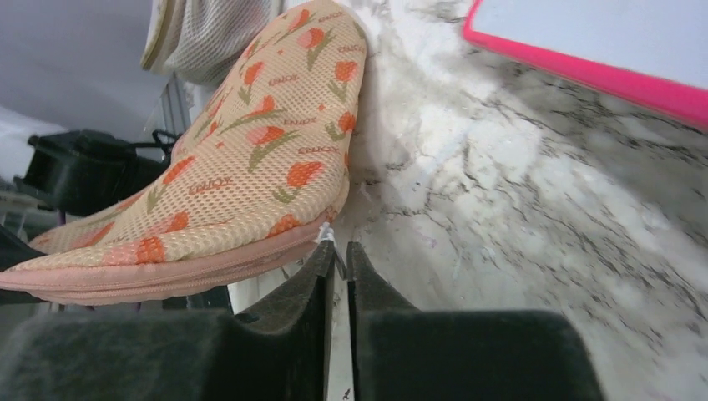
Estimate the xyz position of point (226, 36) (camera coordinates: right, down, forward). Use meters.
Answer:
(-0.141, -0.180, 0.389)

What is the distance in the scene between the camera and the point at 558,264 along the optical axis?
0.158m

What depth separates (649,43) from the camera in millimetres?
82

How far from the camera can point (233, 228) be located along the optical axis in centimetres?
14.5

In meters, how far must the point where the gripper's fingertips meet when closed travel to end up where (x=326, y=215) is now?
0.022

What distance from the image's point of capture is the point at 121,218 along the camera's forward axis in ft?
0.599

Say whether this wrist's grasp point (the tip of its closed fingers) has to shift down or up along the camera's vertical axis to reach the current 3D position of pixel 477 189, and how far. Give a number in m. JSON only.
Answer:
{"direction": "up", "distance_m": 0.026}

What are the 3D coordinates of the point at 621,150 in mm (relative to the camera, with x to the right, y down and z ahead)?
(113, -22, 153)

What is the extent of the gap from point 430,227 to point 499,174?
1.88 inches

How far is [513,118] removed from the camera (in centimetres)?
19.0

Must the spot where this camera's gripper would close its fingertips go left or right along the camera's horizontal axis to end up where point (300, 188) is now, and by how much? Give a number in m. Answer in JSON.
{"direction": "left", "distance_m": 0.019}

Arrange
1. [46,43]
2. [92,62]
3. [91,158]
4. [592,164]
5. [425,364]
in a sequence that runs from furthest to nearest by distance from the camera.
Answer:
[92,62], [46,43], [91,158], [592,164], [425,364]

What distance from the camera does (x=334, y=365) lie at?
0.758ft

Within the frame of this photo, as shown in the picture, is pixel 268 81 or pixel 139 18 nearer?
pixel 268 81

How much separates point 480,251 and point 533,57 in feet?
0.317

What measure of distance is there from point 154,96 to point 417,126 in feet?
2.023

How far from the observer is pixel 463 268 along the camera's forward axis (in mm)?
188

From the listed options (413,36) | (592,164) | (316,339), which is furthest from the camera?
(413,36)

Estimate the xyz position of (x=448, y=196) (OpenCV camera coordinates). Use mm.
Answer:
(52, -4, 204)

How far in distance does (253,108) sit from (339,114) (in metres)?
0.063

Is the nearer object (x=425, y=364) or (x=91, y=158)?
(x=425, y=364)

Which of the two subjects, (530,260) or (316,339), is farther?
(530,260)

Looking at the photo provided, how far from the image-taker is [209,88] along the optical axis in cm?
50.7

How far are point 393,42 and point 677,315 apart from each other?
229mm

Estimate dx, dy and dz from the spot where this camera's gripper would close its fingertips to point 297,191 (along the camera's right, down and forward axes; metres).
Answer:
(-0.020, -0.024, 0.017)

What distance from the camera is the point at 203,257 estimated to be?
0.447 feet

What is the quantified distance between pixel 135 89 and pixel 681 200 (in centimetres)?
75.4
